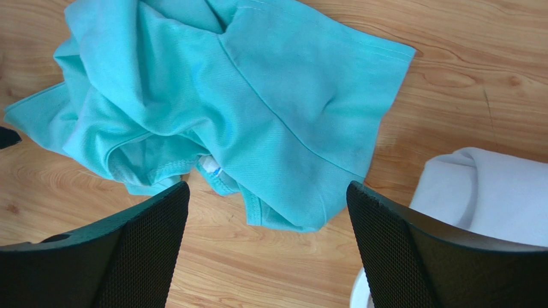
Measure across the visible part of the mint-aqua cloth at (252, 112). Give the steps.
Physical size ~ 31.1 cm
Endpoints: (68, 39), (370, 159)
Size in pixels = sqrt((370 - 68)**2 + (159 - 39)**2) = 325 px
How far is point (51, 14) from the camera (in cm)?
28.5
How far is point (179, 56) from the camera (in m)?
0.245
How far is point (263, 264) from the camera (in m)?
0.302
